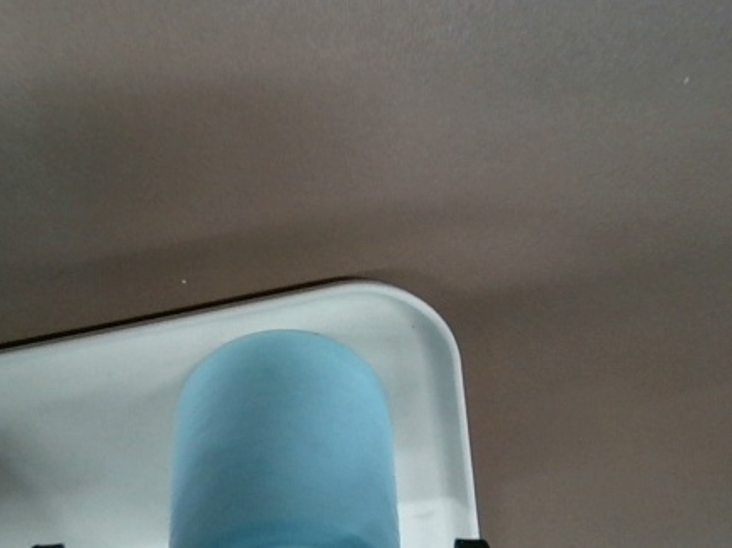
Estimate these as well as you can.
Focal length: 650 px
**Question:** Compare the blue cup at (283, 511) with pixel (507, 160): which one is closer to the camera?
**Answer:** The blue cup at (283, 511) is closer to the camera.

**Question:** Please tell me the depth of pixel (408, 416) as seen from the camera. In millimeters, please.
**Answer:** Close to 236 mm.

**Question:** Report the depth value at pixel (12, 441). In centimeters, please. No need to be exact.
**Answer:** I'd estimate 22 cm.

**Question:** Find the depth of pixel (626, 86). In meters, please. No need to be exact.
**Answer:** Its depth is about 0.21 m.

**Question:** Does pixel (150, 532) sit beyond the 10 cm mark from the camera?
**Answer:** yes

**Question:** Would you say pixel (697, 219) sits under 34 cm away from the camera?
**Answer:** yes

